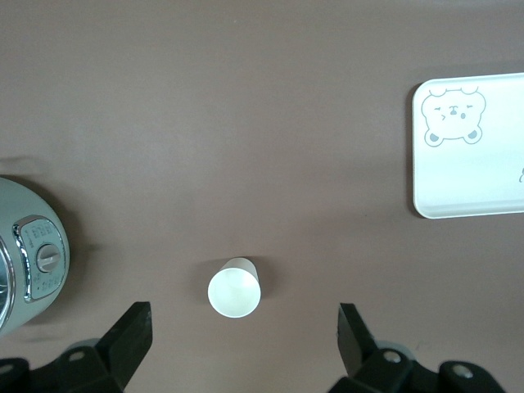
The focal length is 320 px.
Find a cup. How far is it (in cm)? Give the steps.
Pixel: (234, 289)
Edges: (218, 271), (255, 308)
Apparent size = √((255 − 218)² + (308 − 271)²) = 52 px
Actual size ≈ 7.6 cm
Distance from the camera = focal length × actual size / apparent size = 320 × 7.6 / 52 = 46.8 cm
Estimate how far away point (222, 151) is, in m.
0.52
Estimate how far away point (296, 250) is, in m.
0.54
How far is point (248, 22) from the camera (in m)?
0.49
